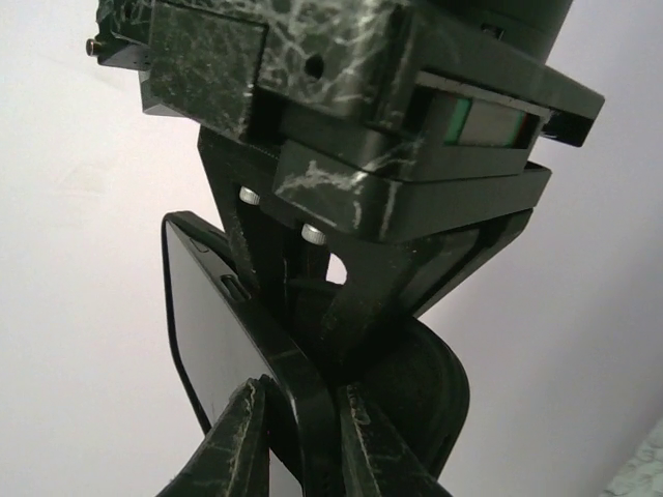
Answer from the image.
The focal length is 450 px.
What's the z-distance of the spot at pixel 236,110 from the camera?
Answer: 6.0 centimeters
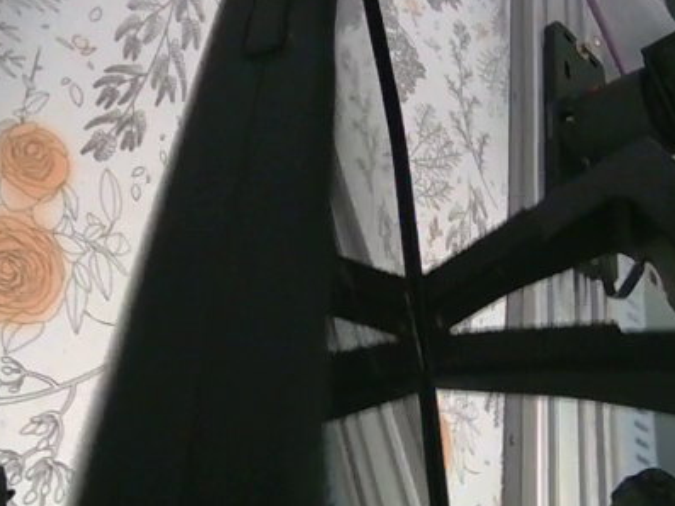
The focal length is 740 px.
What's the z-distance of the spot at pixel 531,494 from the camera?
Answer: 39.3 centimeters
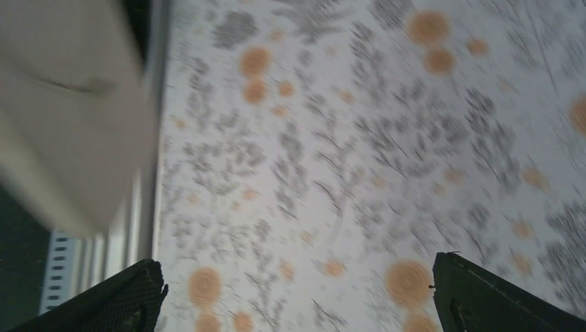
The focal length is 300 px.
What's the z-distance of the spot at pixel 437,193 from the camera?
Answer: 27.4 centimeters
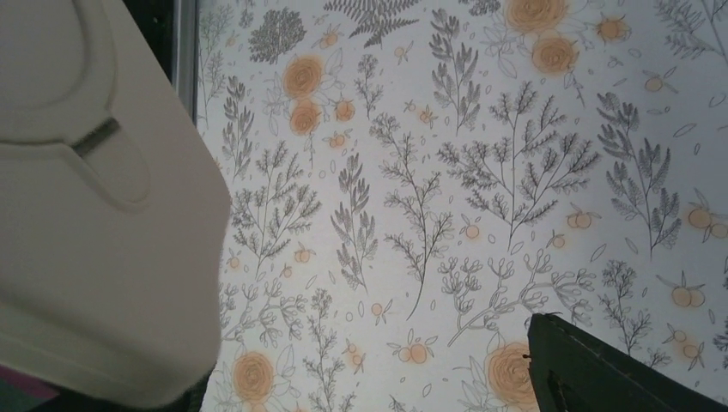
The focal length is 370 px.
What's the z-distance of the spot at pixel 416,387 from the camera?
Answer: 25.4 centimeters
